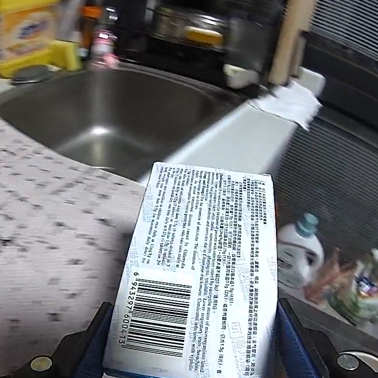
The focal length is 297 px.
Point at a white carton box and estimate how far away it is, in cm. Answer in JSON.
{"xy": [198, 277], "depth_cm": 11.7}
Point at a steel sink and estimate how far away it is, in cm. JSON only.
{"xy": [107, 114], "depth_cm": 57.6}
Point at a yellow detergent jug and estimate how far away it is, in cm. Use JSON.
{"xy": [24, 27], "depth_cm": 40.8}
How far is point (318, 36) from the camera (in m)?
0.568
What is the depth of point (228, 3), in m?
0.609
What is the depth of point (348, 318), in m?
0.851
